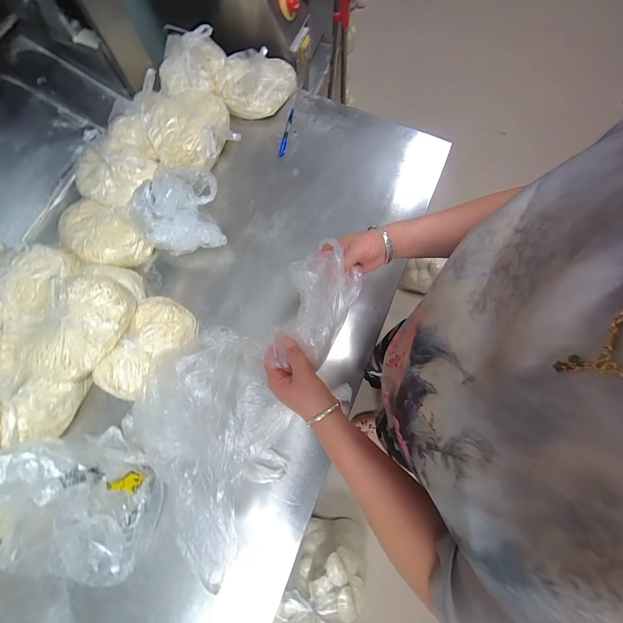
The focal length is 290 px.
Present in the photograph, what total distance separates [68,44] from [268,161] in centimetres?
49.3

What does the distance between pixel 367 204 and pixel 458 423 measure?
59.5 cm

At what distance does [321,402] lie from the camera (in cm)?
36.0

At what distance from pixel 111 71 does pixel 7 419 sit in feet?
2.591

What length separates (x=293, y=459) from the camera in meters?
0.567

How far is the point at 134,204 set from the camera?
0.601 meters

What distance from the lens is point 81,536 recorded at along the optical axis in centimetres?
49.4

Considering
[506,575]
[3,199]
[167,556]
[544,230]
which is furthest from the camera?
[3,199]

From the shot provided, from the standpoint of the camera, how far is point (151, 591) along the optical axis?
51.3 centimetres

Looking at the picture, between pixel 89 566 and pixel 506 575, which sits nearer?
pixel 506 575

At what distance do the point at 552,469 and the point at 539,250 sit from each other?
0.499ft

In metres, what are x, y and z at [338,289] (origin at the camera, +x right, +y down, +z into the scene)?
(0.034, -0.028, 0.366)

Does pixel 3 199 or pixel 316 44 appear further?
pixel 316 44

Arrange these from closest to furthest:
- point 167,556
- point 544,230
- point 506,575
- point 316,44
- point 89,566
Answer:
point 506,575, point 544,230, point 89,566, point 167,556, point 316,44

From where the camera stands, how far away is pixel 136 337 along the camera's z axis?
543mm

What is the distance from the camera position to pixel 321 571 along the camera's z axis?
3.021ft

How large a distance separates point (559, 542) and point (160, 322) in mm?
594

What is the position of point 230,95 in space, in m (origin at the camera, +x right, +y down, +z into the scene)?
(-0.197, -0.523, 0.711)

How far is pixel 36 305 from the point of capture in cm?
53.3

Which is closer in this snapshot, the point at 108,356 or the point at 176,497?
the point at 176,497

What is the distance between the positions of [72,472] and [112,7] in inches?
35.50

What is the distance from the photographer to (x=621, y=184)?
0.188 metres

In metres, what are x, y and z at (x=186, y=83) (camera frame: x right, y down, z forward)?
(-0.298, -0.545, 0.699)
